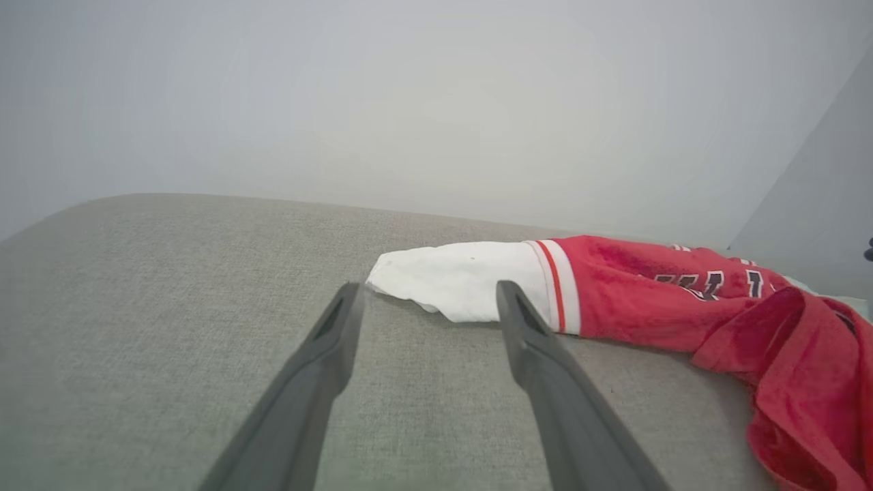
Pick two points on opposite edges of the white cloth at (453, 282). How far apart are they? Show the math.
Actual size ≈ 12.3 cm
Edge pixels: (366, 282), (545, 282)
Size in pixels = 545 − 366 = 179 px
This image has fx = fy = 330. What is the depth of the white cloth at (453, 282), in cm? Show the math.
Depth = focal length × actual size / size in pixels = 330 × 12.3 / 179 = 22.7 cm
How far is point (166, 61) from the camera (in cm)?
41.9
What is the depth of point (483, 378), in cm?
19.8
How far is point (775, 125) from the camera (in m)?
0.545
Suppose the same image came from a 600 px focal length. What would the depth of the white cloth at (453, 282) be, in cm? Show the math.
Depth = focal length × actual size / size in pixels = 600 × 12.3 / 179 = 41.2 cm
